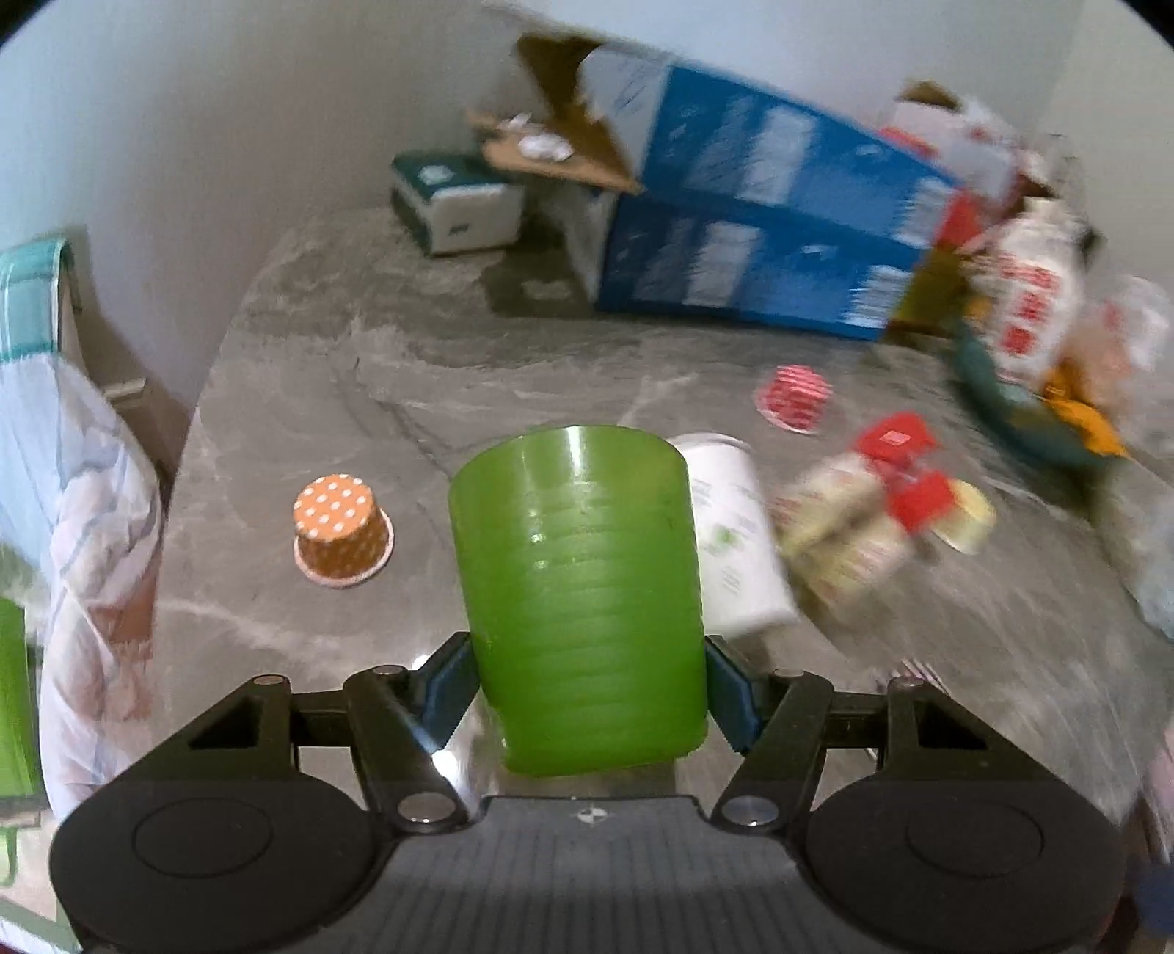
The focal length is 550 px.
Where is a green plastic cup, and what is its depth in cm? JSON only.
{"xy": [572, 525], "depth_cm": 12.1}
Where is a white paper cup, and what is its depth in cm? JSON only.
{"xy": [743, 584], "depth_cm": 19.8}
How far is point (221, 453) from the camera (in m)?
0.252
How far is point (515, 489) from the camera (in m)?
0.125
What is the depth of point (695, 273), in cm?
38.3
